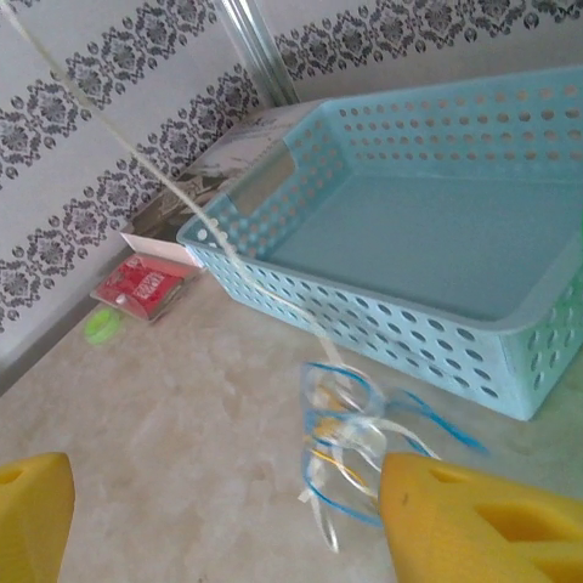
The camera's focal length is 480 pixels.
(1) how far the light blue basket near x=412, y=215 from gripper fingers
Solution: 359 millimeters
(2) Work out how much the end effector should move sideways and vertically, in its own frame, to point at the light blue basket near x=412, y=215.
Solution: right 158 millimeters / down 40 millimeters
